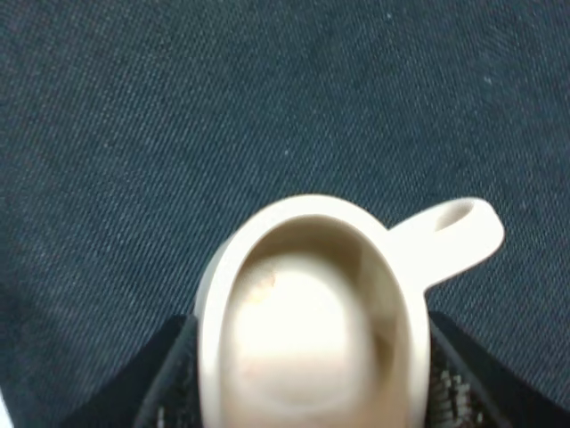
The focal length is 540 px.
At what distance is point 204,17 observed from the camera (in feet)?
0.618

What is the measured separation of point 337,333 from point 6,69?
0.493 ft

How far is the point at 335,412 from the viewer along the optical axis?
118mm

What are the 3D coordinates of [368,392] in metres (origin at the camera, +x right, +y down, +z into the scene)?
(0.017, 0.038, 0.117)

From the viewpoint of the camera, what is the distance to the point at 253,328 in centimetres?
11.9

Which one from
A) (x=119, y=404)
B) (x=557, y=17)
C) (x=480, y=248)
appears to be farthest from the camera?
(x=557, y=17)

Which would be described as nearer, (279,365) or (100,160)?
(279,365)

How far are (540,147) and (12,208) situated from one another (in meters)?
0.188

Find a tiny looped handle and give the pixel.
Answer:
(453, 233)

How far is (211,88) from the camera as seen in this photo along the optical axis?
0.191 metres

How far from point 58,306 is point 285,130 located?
10.5 centimetres

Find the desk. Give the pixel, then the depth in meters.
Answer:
(134, 107), 0.193 meters

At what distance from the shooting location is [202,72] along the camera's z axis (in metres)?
0.191

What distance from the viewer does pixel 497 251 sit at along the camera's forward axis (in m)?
0.194

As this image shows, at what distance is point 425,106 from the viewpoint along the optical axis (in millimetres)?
189

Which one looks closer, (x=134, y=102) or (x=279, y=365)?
(x=279, y=365)

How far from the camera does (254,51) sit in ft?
0.620

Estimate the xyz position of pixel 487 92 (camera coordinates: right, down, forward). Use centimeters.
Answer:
(6.9, -4.2, 18.8)

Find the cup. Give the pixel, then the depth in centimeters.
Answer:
(302, 295), 12.2 centimeters

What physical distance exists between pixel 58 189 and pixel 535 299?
17.5 centimetres
